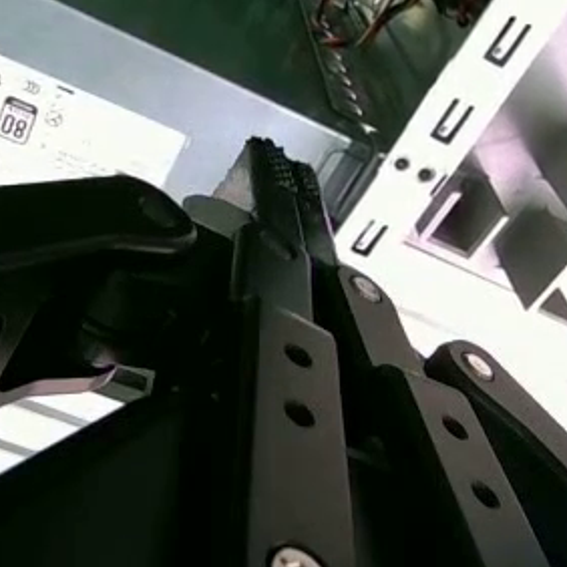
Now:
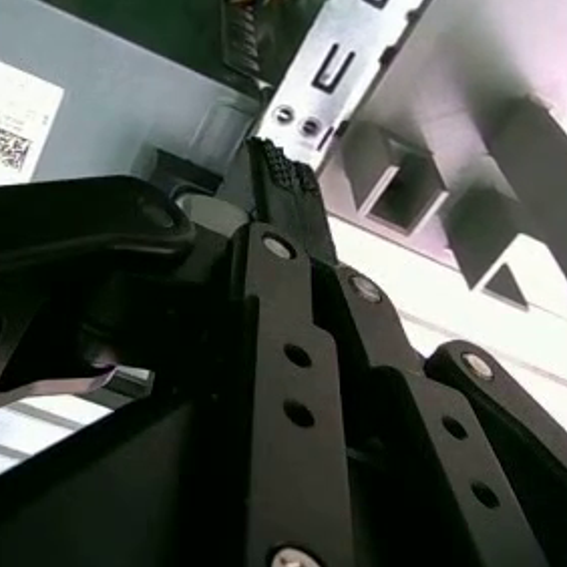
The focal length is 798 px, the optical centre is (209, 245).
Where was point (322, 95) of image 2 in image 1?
[439, 145]
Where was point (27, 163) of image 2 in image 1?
hidden
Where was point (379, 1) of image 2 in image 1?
[499, 59]
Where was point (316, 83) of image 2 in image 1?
[435, 134]
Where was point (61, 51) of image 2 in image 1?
[185, 100]
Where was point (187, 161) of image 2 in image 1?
hidden
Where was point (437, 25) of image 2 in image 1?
hidden
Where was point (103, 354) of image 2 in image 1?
on the gripper
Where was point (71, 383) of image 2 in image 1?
on the gripper
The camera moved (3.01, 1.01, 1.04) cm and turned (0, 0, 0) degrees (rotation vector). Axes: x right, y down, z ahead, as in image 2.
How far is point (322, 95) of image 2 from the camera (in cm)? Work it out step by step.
Match in image 1: (439, 145)
Lens distortion: small
With the camera's turn undone = (439, 145) rotated by (0, 0, 0) degrees = (439, 145)
Disparity in x = 439 - 322 = 117 px
Pixels from centre = 439 - 209 = 230 px
Depth = (focal length · move right - pixels from centre · move ahead) / disparity = (798 · 3.01 - 230 · 1.04) / 117 = (2401.98 - 239.2) / 117 = 2162.78 / 117 = 18.5 cm
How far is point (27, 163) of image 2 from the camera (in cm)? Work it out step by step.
Match in image 1: hidden, so can't triangulate
Depth by eye ≈ 21.1 cm
